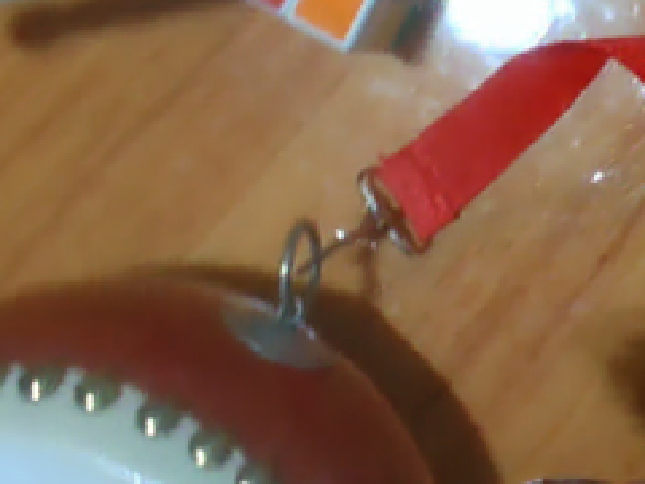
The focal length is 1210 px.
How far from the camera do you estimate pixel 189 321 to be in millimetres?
304

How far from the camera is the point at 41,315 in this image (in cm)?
30.3

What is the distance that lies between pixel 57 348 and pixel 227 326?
0.040m

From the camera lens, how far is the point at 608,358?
353 mm

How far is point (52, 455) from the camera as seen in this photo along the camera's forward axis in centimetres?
27.3

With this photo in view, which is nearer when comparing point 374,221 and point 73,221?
point 374,221

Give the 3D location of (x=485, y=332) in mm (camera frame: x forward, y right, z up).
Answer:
(362, 48, -27)

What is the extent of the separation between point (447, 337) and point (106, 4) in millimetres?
142

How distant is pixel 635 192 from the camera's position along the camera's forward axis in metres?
0.345

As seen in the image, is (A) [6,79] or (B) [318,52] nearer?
(B) [318,52]

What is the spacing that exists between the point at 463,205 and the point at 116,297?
10.2 cm

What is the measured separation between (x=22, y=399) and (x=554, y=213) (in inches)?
6.09

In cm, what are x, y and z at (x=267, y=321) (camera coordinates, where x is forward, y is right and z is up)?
(31.7, -1.3, -2.0)

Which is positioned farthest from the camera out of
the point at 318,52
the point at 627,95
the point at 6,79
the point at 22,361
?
the point at 6,79

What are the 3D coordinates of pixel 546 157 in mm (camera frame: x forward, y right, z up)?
(350, 65, 24)

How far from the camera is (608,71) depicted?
341 millimetres

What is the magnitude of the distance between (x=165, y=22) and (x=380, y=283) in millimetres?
100

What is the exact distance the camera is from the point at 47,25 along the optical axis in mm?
383

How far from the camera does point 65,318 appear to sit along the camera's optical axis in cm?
30.0

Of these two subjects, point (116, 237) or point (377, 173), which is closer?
point (377, 173)

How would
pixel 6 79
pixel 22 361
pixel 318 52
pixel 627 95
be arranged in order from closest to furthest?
pixel 22 361, pixel 627 95, pixel 318 52, pixel 6 79

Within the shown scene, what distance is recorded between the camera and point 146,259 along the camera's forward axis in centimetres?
38.5

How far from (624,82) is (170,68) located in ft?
0.444
